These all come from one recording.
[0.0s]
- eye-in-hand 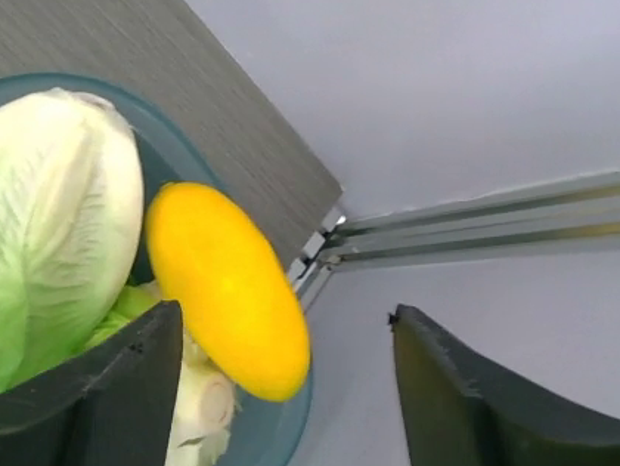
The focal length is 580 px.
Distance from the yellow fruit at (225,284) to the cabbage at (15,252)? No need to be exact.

0.09 m

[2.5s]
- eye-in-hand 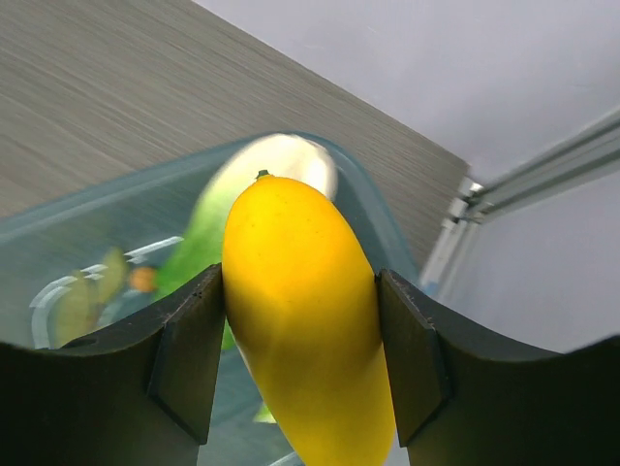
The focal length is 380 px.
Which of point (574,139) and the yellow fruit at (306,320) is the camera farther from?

point (574,139)

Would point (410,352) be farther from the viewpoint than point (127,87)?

nope

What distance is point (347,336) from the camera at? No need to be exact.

0.12 m

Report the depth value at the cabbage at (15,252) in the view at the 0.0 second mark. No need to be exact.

0.23 m

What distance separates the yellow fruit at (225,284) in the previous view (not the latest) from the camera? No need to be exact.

0.28 m

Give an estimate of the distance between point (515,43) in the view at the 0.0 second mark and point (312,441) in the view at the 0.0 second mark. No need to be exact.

0.25 m

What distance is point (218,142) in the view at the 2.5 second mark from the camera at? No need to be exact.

0.40 m

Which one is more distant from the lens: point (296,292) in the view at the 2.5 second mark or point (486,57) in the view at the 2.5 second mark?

point (486,57) in the view at the 2.5 second mark

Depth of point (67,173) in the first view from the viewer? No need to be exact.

0.24 m

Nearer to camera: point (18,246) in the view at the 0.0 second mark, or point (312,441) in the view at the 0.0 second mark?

point (18,246) in the view at the 0.0 second mark

